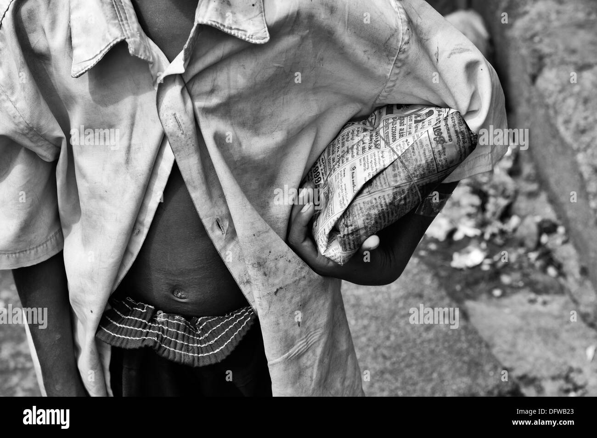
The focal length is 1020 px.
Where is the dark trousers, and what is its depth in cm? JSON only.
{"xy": [190, 378], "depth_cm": 124.9}
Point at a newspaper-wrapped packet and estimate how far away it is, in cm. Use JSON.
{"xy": [383, 171], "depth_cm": 108.6}
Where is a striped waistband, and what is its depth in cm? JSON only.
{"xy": [174, 332], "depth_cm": 117.2}
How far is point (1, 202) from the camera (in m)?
1.142
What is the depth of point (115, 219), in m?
1.117
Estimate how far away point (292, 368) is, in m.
1.192
